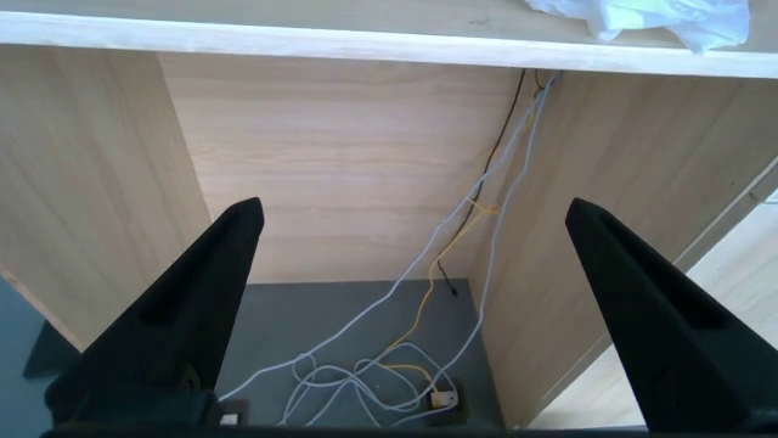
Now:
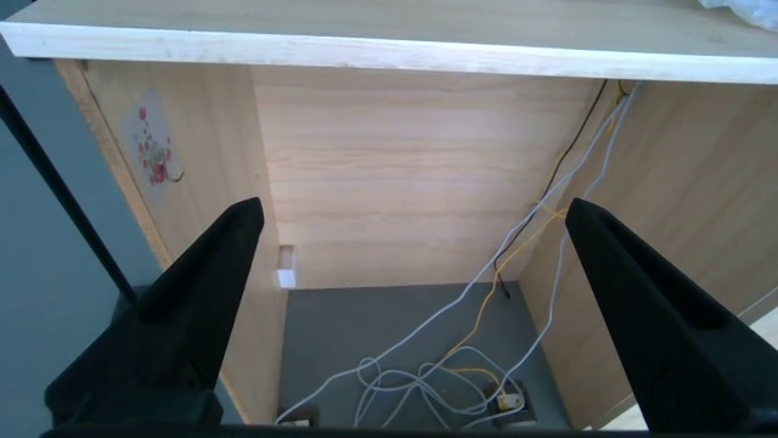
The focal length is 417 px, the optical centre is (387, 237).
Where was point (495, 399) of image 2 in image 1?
[427, 396]
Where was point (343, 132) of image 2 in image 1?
[262, 124]
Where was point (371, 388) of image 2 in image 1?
[303, 384]
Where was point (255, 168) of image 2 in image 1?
[165, 158]
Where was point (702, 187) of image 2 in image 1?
[600, 181]
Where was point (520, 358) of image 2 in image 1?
[459, 356]
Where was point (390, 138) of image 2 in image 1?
[312, 131]
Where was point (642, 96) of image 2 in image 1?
[557, 89]
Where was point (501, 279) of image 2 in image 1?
[446, 276]
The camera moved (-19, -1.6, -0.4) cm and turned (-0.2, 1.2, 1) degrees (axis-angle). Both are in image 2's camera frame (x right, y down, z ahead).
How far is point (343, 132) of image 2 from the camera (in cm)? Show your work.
In image 1: (262, 124)
Lens distortion: small
Without the rotation = (262, 124) rotated by (0.2, -1.2, -1) degrees = (250, 124)
Disparity in x = 250 − 343 = -93 px
Pixels from centre = 250 − 387 = -137 px
Depth = (focal length × move right − pixels from centre × move ahead) ÷ disparity = (417 × (-19) − (-137) × (-0.4)) ÷ (-93) = (-7923 − 54.8) ÷ (-93) = -7977.8 ÷ (-93) = 85.8 cm
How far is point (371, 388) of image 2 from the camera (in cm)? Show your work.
In image 1: (303, 384)
Lens distortion: small
Without the rotation = (303, 384) rotated by (0.2, -1.2, -1) degrees = (297, 385)
Disparity in x = 297 − 371 = -74 px
Pixels from centre = 297 − 387 = -90 px
Depth = (focal length × move right − pixels from centre × move ahead) ÷ disparity = (417 × (-19) − (-90) × (-0.4)) ÷ (-74) = (-7923 − 36) ÷ (-74) = -7959 ÷ (-74) = 107.6 cm
